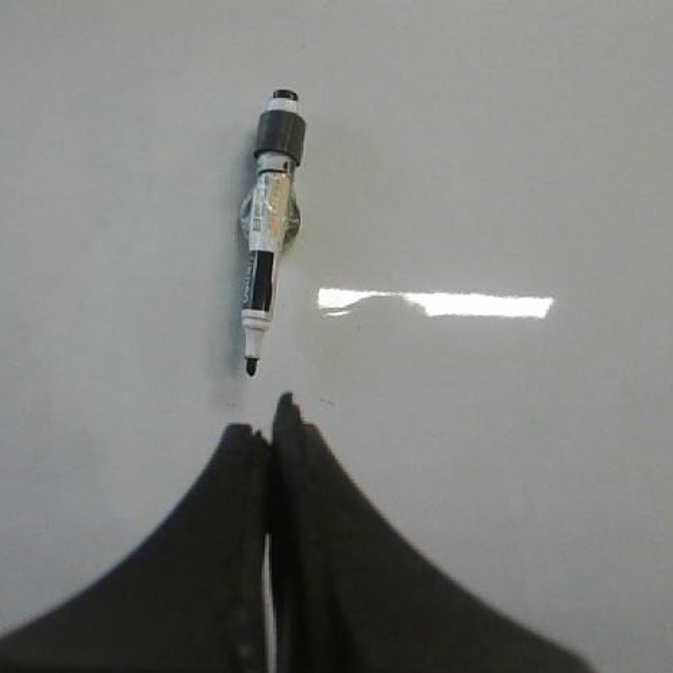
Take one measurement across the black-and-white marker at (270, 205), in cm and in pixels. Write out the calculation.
Actual size ≈ 12.3 cm
Opposite edges: (262, 342), (277, 89)
Size in the image = √((277 - 262)² + (342 - 89)²) = 253 px
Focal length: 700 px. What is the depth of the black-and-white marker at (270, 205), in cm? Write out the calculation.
Distance from the camera = focal length × actual size / size in the image = 700 × 12.3 / 253 = 34.0 cm
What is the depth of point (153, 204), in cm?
36.1
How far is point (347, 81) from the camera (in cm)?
36.7
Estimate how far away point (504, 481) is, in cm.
35.4
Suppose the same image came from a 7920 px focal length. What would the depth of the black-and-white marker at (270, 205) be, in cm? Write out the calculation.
Distance from the camera = focal length × actual size / size in the image = 7920 × 12.3 / 253 = 385.0 cm
